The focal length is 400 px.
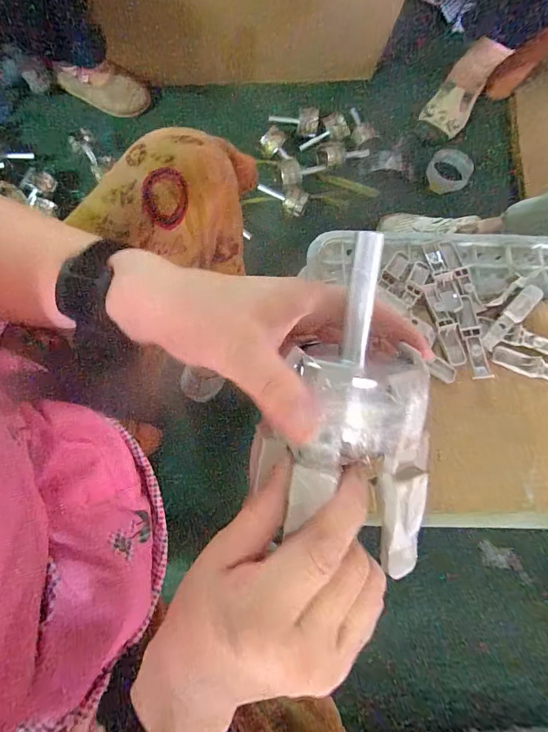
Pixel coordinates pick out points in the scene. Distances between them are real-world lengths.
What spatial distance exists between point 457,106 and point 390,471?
98.7 cm

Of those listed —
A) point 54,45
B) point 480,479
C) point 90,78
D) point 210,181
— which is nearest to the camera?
point 210,181

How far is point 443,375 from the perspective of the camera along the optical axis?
47.4 cm

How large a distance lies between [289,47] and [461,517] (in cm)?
94.0

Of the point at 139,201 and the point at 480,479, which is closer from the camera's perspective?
the point at 139,201

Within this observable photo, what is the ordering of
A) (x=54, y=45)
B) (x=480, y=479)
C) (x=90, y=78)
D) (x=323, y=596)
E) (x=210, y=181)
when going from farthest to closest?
(x=90, y=78)
(x=54, y=45)
(x=480, y=479)
(x=210, y=181)
(x=323, y=596)

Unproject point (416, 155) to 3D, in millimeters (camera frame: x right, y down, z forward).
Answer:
(314, -480, 886)

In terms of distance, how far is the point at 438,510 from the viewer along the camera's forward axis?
463 millimetres

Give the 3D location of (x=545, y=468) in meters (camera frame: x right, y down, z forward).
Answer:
(0.290, 0.106, 0.480)

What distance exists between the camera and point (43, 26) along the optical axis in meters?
0.694

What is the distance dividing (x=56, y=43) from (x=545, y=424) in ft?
3.582

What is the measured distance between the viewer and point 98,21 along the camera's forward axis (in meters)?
0.713

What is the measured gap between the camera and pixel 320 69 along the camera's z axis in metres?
0.869

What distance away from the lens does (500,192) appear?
37.79 inches

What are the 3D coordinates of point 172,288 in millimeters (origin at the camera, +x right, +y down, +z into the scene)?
(-54, -42, 199)

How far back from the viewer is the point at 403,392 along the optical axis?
182mm

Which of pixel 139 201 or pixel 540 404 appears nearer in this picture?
pixel 139 201

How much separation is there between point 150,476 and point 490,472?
36.7cm

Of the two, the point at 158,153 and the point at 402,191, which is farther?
the point at 402,191

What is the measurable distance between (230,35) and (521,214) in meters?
0.676

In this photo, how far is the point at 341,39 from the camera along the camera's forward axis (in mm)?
805

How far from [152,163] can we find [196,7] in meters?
0.680

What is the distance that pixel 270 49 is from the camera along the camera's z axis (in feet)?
2.647
